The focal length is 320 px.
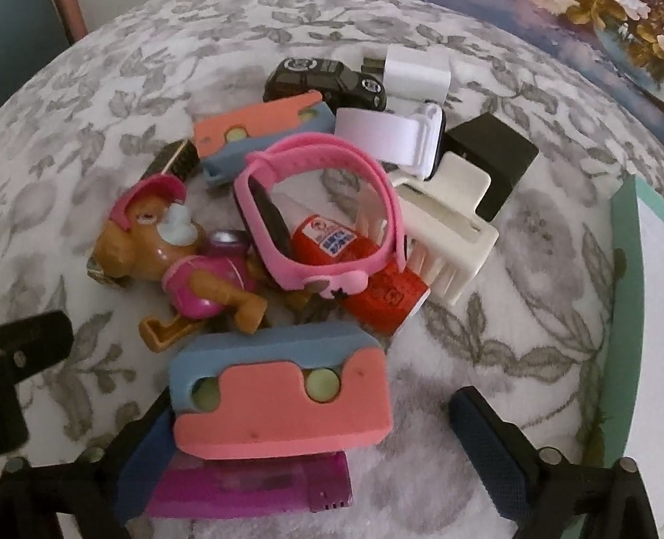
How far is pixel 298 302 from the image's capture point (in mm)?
113

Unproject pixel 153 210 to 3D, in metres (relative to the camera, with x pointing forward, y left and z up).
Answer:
(0.100, 0.062, 0.022)

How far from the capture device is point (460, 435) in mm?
97

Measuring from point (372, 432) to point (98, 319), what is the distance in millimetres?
126

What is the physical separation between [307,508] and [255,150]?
0.147m

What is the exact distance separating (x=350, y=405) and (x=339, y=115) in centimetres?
11.5

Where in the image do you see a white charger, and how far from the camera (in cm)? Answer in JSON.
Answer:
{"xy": [417, 66], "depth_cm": 16.9}

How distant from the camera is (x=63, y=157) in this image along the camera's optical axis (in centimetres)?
16.8

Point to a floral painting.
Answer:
(600, 3)

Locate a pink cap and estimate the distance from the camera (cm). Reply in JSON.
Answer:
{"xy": [148, 192], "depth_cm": 10.0}

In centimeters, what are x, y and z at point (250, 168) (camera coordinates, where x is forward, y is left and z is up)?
(11.0, 2.9, 3.7)

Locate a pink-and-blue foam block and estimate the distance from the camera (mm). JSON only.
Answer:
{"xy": [281, 396], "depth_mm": 89}

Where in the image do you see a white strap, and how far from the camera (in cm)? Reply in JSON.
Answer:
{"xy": [391, 136], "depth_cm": 11.6}

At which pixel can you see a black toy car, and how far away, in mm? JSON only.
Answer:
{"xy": [326, 79], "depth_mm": 158}

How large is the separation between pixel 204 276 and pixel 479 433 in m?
0.100

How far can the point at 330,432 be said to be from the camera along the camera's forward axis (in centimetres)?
8.6

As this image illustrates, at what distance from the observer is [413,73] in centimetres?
17.0

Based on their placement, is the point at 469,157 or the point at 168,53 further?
the point at 168,53

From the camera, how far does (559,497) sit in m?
0.046

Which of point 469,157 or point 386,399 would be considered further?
point 469,157

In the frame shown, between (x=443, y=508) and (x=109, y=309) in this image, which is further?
(x=109, y=309)

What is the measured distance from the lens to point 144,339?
9.2 cm

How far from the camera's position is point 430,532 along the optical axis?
0.085 m
